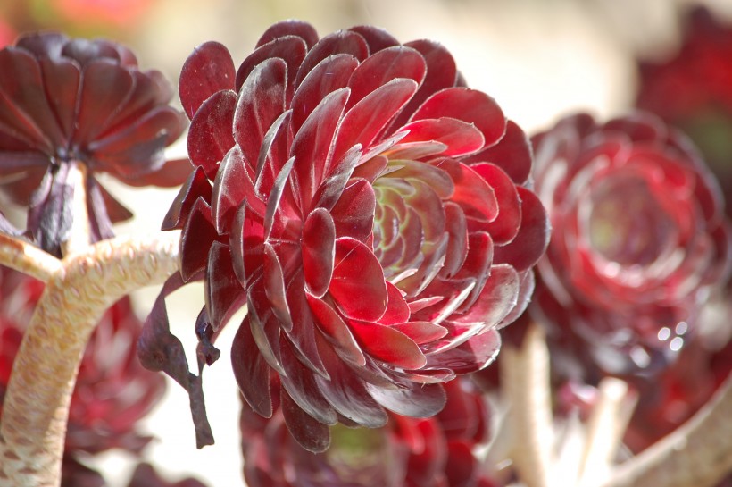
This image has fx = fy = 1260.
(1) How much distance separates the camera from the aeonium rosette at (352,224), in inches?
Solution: Depth: 18.2 in.
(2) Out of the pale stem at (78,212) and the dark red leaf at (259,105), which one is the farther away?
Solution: The pale stem.
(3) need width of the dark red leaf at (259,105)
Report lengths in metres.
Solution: Close to 0.016 m.
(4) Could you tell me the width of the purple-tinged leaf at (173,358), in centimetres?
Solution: The purple-tinged leaf at (173,358): about 1.5 cm.
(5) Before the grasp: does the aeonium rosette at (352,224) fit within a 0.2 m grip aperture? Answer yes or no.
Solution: Yes
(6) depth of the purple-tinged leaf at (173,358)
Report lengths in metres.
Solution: About 0.450 m.
